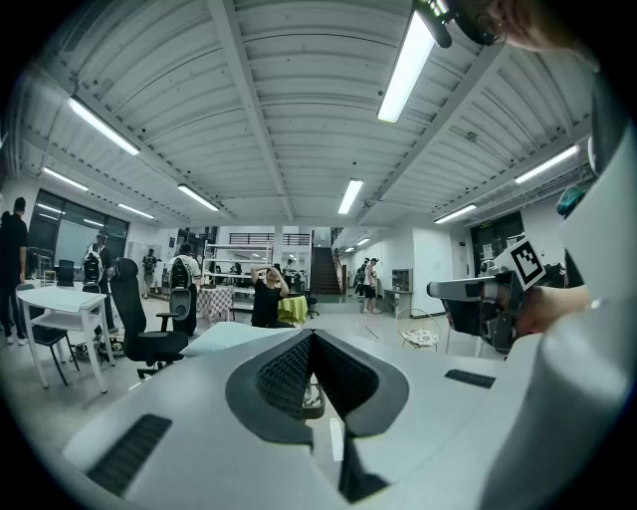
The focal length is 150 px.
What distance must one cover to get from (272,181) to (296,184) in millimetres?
479

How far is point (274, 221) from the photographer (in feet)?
14.77

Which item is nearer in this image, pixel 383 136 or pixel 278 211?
pixel 383 136

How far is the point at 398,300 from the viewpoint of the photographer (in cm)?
357.6

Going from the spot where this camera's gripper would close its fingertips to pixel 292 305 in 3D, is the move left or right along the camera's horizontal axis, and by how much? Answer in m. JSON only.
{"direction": "left", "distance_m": 0.394}

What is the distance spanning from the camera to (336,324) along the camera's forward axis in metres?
3.27

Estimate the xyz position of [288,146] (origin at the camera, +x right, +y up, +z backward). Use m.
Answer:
(-0.384, 1.566, -1.871)

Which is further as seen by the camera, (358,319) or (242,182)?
(358,319)

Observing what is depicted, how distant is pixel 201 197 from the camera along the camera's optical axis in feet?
8.07

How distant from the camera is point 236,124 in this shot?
1382 mm

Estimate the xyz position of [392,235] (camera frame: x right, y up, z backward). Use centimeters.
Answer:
(254.7, 65.0, -457.1)

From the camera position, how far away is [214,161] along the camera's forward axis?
6.556 ft

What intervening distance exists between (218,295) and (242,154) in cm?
251.8

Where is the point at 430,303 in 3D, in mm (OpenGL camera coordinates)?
(3132, -1302, -3377)

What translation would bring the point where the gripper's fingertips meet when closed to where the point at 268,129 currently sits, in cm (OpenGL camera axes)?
(-60.5, 166.4, -143.7)

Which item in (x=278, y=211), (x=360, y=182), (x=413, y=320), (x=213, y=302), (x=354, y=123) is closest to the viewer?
(x=354, y=123)

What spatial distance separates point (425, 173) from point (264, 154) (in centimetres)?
268.4

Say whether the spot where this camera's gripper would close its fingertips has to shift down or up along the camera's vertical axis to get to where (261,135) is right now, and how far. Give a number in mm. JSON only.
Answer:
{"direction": "up", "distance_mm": 1467}

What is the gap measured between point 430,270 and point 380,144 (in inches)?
136.15

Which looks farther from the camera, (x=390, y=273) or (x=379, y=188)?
(x=390, y=273)

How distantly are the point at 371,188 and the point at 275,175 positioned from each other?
1927mm

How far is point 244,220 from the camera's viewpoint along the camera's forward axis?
4503 mm

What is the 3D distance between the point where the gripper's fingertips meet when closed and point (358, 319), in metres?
3.99

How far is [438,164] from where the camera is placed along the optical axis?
6.030ft

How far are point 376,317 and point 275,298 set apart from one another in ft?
9.86

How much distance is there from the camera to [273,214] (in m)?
4.40

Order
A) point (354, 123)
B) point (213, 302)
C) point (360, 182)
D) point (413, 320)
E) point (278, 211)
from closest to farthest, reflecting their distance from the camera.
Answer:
point (354, 123) → point (360, 182) → point (213, 302) → point (413, 320) → point (278, 211)
